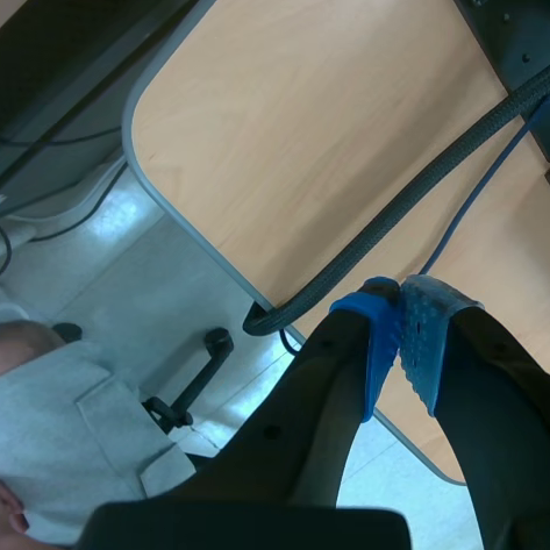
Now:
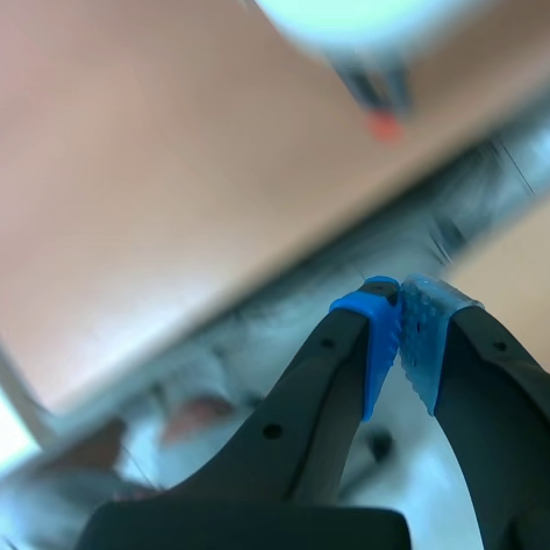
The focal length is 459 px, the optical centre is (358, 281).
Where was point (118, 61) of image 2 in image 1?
out of view
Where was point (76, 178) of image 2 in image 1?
out of view
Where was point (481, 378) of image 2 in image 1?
on the gripper
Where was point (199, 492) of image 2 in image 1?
on the gripper
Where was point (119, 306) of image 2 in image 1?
out of view
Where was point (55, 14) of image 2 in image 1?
out of view
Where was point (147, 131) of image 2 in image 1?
out of view
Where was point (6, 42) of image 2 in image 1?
out of view
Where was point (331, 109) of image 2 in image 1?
out of view
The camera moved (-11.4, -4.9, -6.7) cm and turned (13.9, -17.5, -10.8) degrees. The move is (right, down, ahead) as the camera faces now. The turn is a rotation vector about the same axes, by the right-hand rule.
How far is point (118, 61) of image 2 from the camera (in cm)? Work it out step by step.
Same point in image 1: out of view, so can't triangulate
Estimated depth: about 43.6 cm
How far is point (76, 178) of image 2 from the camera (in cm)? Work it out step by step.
Same point in image 1: out of view, so can't triangulate
Estimated depth: about 45.8 cm
